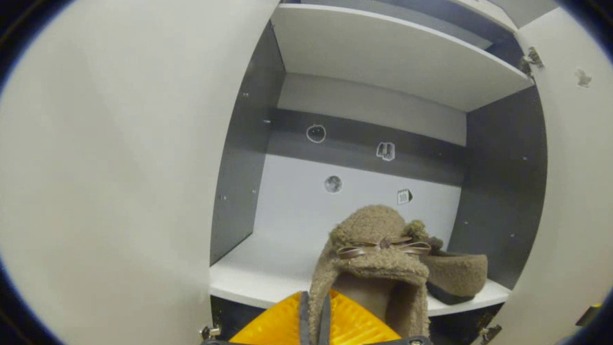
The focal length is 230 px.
Depth-wise, of the point at x=460, y=198 and the point at x=203, y=149, the nearer is the point at x=203, y=149.
From the lens, the point at x=325, y=295 is about 11.1 cm away.
In this photo, of the point at x=472, y=129 and the point at x=162, y=286, the more distant one is the point at x=472, y=129.
In this photo, of the point at x=216, y=150 and the point at x=315, y=118, the one closer to the camera is the point at x=216, y=150.
As the crow flies, the point at x=315, y=118 to the point at x=325, y=295 is 47.2 cm.
The real-world distance between the point at x=203, y=149 and the point at x=162, y=286 is approximately 13.7 cm.
The distance separating the point at x=216, y=150 and the point at x=472, y=129 is roughly 62.6 cm.
